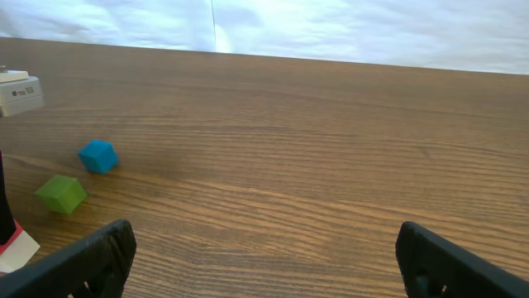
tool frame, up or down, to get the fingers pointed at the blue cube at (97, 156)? Go down.
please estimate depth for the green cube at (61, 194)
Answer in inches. Roughly 10.2 inches from the viewpoint.
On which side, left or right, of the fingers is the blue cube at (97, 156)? Left for the blue cube at (97, 156).
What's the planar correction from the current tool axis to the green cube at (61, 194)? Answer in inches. Go 7.8 inches left and 3.4 inches down.
